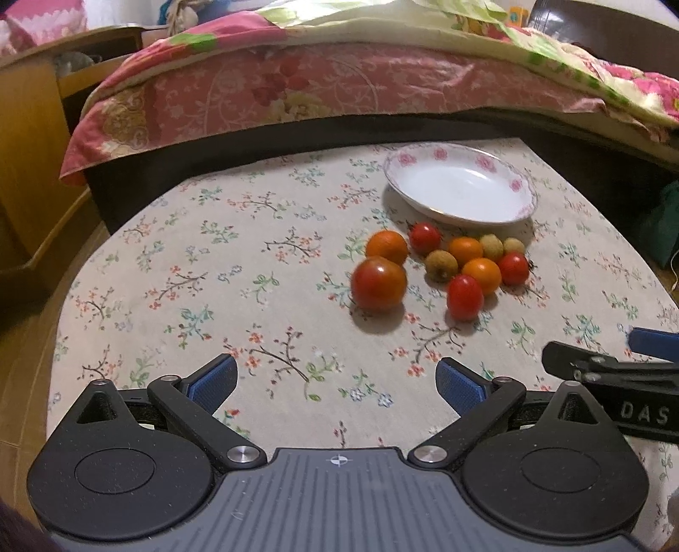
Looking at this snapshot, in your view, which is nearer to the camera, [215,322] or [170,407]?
[170,407]

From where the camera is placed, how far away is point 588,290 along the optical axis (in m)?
0.246

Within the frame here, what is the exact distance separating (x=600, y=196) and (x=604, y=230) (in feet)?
1.492

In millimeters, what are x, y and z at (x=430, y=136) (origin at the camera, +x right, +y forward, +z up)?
(146, 443, 236)

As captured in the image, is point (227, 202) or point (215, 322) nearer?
point (215, 322)

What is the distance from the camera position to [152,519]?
3.6 cm

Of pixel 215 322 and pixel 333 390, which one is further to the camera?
pixel 215 322

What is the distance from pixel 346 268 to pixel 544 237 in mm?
231

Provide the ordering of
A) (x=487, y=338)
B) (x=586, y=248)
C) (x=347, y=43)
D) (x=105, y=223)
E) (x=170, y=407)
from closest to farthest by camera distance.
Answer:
(x=170, y=407) → (x=487, y=338) → (x=586, y=248) → (x=347, y=43) → (x=105, y=223)

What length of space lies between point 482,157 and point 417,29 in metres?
0.225

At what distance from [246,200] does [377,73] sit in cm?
26.3

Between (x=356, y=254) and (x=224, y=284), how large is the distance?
0.398 feet

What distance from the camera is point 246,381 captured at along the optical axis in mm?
203

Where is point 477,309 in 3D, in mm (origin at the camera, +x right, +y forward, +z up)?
(106, 221, -18)

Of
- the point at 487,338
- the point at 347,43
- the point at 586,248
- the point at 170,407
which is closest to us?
the point at 170,407

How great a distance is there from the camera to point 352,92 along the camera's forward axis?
387 millimetres

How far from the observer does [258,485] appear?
51mm

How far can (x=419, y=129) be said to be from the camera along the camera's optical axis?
1.423 feet

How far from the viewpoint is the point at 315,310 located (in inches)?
9.63

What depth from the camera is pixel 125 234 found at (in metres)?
0.336

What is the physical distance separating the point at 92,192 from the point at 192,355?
40.2cm

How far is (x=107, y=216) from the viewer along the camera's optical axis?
0.425 meters

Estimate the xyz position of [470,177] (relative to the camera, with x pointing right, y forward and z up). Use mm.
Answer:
(172, 366, 141)
